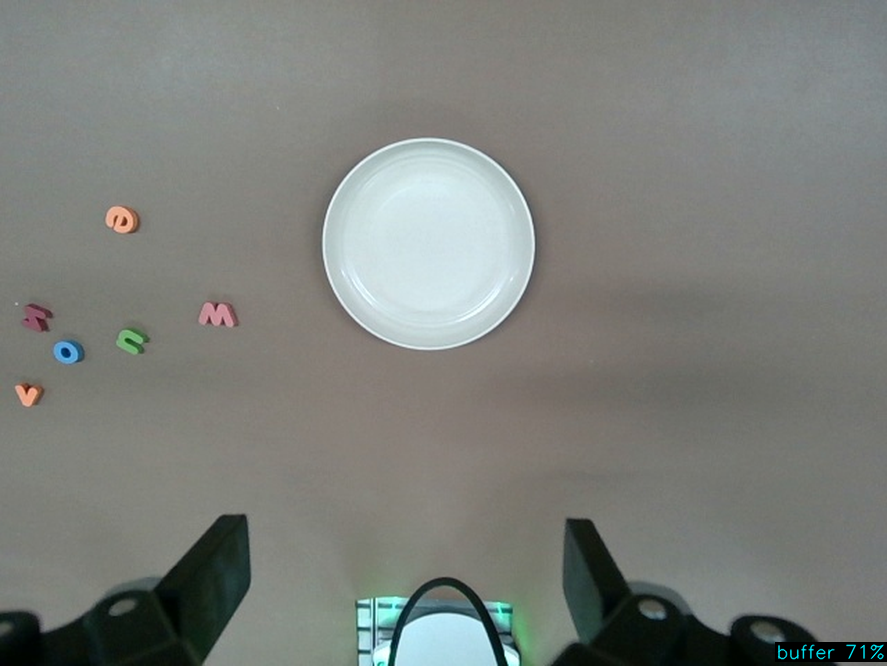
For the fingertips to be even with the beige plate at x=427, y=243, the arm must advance 37.2 cm.
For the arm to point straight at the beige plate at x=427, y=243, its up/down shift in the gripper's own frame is 10.6 cm up.
